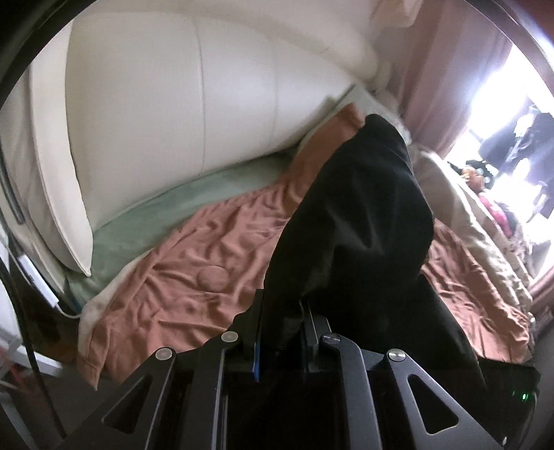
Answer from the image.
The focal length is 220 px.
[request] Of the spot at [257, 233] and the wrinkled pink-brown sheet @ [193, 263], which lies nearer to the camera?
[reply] The wrinkled pink-brown sheet @ [193, 263]
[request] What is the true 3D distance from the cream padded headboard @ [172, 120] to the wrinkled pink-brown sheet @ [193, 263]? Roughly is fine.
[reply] Approximately 25 cm
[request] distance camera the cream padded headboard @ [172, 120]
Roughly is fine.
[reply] Approximately 31 cm
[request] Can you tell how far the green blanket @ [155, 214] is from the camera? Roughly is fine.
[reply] Approximately 38 cm
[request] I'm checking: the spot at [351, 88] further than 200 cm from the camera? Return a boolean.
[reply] False
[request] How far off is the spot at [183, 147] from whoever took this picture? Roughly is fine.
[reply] Approximately 36 cm
